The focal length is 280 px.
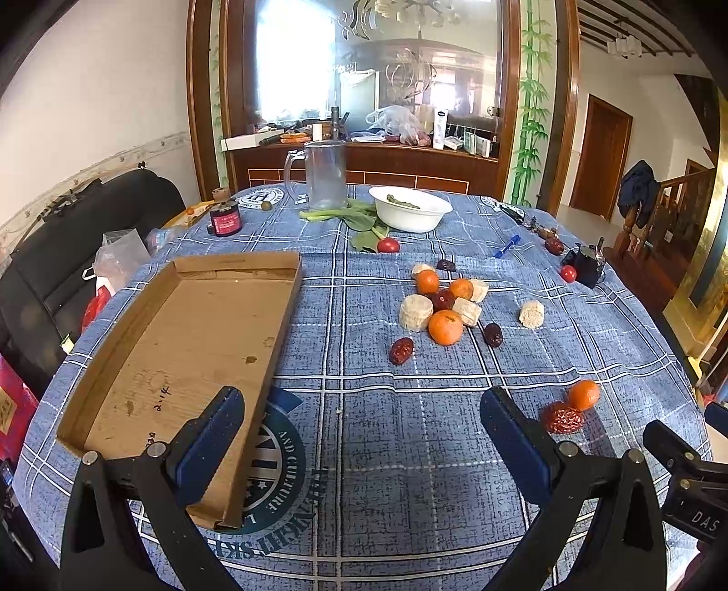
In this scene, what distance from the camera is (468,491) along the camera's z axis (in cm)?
15.9

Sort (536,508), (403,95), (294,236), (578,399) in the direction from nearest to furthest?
(536,508) → (578,399) → (294,236) → (403,95)

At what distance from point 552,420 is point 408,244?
33.9 centimetres

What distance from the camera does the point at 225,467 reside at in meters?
0.17

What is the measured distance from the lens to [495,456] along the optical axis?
18.0cm

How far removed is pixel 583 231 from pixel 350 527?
157.55 inches

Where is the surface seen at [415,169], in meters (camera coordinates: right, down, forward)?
(0.194, -0.509, 0.941)

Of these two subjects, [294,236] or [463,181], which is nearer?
[294,236]

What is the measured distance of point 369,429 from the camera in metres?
0.20

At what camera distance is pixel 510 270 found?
1.270ft

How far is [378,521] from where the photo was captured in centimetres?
14.5

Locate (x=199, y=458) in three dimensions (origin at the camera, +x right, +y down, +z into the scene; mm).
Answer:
(-49, 46, 64)

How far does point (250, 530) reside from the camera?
13.3cm

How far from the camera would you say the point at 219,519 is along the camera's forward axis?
0.13 metres

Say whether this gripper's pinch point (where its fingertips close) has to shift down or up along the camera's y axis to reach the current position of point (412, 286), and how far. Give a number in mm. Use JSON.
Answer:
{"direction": "up", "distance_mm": 59}

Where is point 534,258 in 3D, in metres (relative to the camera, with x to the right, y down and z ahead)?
(0.306, -0.084, 0.428)

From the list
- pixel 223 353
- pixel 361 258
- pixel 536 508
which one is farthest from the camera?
pixel 361 258

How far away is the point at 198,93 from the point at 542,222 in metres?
1.63

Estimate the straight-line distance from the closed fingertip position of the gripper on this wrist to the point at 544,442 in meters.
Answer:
0.09

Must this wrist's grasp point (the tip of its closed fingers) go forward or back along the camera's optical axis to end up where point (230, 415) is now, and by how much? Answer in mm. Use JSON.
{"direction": "back", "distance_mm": 43}

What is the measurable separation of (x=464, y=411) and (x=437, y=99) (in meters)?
1.18

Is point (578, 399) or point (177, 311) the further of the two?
point (177, 311)

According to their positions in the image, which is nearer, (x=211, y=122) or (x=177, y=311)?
(x=177, y=311)

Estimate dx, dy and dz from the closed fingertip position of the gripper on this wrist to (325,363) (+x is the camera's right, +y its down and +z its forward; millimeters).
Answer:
(-35, 19, 124)

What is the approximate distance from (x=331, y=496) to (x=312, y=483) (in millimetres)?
16

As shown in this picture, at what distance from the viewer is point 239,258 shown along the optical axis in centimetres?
33.8

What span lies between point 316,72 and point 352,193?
35.43 inches
